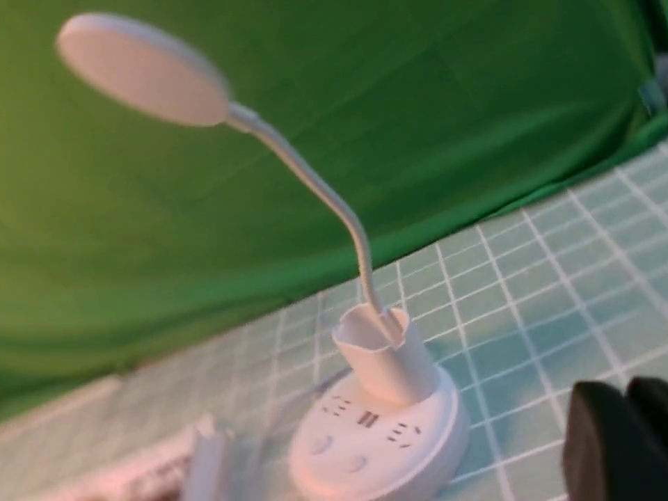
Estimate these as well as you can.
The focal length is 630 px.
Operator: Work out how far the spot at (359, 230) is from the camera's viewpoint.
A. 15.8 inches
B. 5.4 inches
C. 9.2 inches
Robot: A.
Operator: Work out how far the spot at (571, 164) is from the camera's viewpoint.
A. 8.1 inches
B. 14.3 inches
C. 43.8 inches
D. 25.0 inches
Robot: D.
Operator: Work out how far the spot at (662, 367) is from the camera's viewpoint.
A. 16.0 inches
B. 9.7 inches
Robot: A.
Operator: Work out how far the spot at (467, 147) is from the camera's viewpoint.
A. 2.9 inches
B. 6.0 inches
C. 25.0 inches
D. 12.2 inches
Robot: C.
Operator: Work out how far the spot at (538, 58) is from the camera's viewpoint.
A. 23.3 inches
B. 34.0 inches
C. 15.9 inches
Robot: A.
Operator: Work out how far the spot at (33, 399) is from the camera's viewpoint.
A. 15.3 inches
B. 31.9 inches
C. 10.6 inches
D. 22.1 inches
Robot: B.
